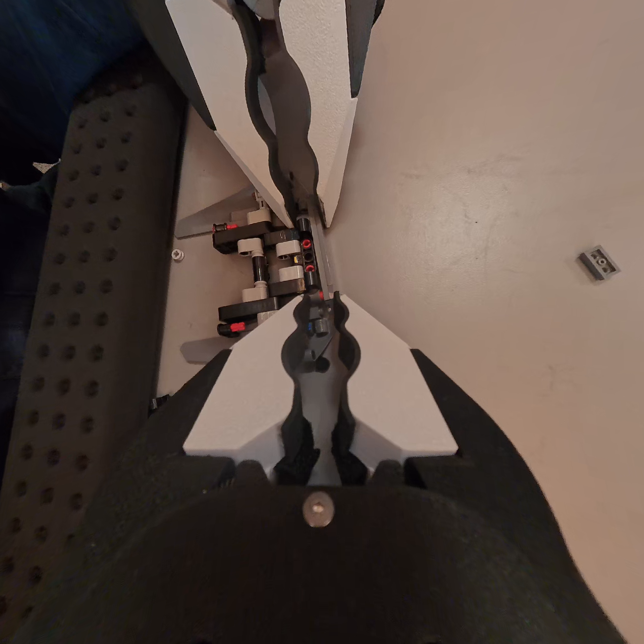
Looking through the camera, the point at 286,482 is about 15.5 centimeters away.
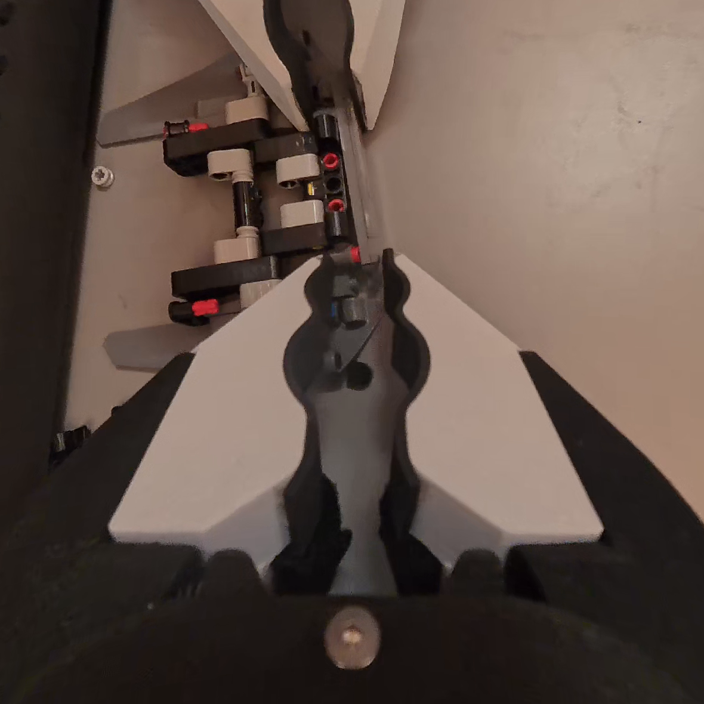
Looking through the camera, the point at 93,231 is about 18.9 centimeters away.
